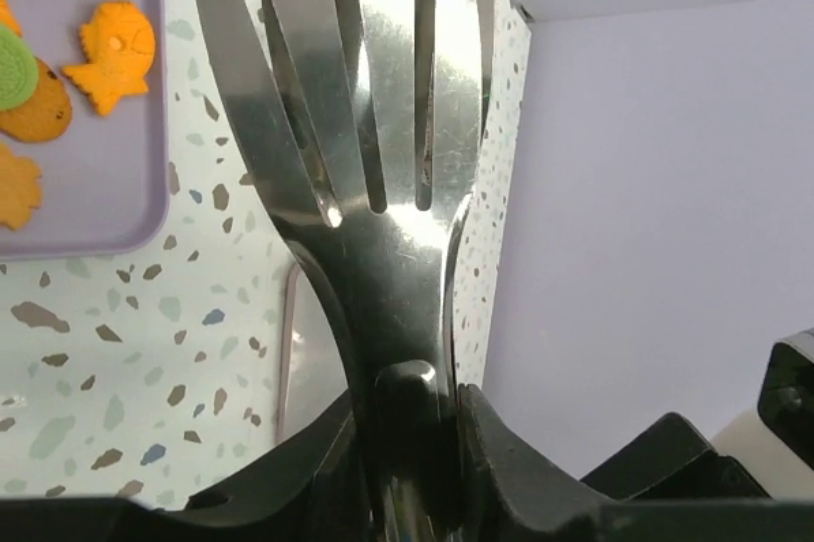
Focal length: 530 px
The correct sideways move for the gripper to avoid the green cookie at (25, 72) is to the right.
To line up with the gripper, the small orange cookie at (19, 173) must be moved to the right in this image.
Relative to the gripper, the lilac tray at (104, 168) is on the left.
